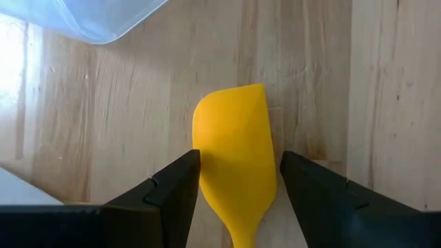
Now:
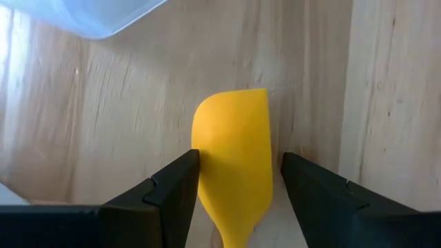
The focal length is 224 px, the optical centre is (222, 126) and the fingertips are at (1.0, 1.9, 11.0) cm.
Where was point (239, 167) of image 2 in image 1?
[241, 166]
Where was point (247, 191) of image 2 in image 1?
[249, 187]
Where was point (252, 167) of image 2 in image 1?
[254, 165]
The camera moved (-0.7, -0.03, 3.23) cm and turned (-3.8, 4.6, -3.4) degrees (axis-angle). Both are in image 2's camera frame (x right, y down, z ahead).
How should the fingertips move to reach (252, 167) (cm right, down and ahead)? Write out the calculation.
Same point in image 1: (254, 165)
Lens distortion: small
With the camera's turn undone = (254, 165) rotated by (3.8, -4.6, 3.4) degrees = (234, 151)
Shift in x = 234 - 252 = -18 px
Pixels from centre = 234 - 222 = 12 px
Depth = (focal length * move right - pixels from centre * move ahead) / shift = (224 * (-0.7) - 12 * 3.23) / (-18) = (-156.8 - 38.76) / (-18) = -195.56 / (-18) = 10.9 cm
Right of the camera = (x - centre x) * depth / focal length = (252 - 222) * 10.9 / 224 = 1.5 cm
Down from the camera = (y - centre y) * depth / focal length = (167 - 126) * 10.9 / 224 = 2.0 cm
From the fingertips = (right, down, depth) - fingertips = (1.5, 2.0, 10.9) - (1.0, 1.9, 11.0) = (0.5, 0.1, -0.1) cm
Between the fingers? yes
